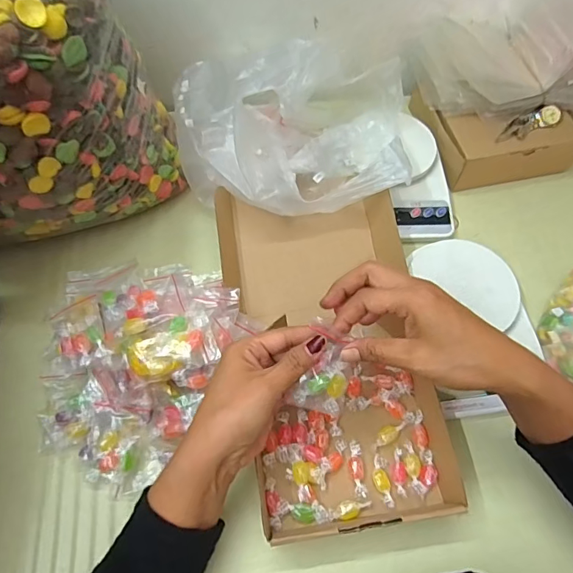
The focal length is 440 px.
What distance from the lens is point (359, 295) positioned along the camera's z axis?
0.334m

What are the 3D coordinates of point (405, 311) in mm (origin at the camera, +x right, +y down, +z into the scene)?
(85, 18, 313)

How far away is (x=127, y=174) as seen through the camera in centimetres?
44.7

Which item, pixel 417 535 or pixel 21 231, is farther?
pixel 21 231

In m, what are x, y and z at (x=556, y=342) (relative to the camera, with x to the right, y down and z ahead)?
(0.266, 0.056, 0.435)

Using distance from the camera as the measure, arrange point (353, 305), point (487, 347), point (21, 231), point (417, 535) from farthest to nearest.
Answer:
point (21, 231) → point (417, 535) → point (353, 305) → point (487, 347)

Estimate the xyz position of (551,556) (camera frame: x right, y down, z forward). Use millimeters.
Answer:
(223, 227, 371)

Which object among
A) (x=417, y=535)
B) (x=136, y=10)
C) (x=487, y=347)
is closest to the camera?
(x=487, y=347)

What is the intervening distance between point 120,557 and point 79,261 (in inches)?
12.65

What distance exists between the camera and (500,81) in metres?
0.496

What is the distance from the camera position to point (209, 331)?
1.332 ft

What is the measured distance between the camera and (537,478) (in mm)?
394

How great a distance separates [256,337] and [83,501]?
225 millimetres

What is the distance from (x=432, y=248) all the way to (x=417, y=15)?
29.6 cm

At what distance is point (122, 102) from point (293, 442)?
0.351 metres

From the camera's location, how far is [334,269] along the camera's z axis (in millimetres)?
500

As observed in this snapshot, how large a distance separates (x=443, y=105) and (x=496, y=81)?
59 millimetres

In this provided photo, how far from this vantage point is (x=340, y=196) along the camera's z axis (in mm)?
468

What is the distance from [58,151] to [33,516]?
1.033ft

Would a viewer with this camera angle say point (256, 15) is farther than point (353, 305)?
Yes

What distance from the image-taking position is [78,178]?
1.315 ft

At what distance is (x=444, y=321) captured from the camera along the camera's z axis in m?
0.303

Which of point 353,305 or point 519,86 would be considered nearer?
point 353,305
